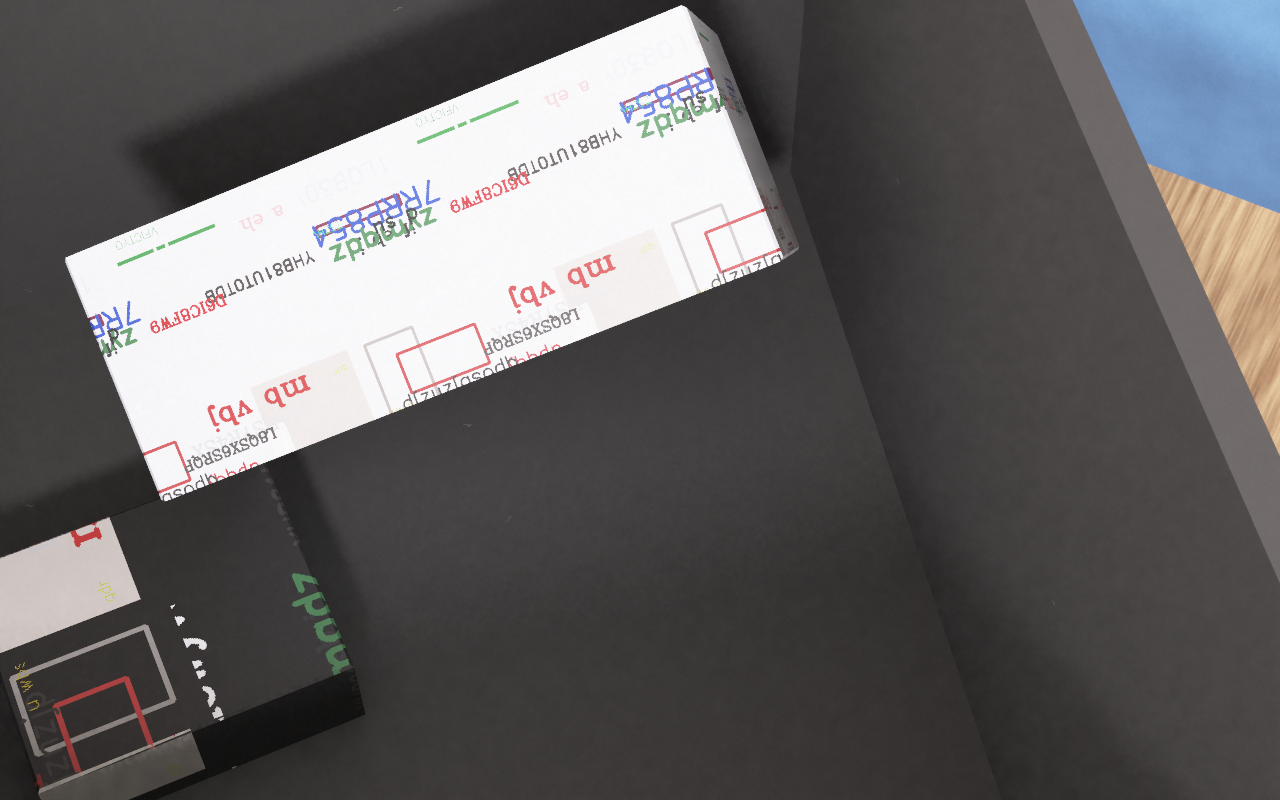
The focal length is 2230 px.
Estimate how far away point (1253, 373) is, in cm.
66.5
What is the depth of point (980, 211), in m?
0.506
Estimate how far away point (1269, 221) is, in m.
0.698
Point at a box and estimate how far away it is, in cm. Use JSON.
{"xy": [434, 252], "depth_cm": 52.0}
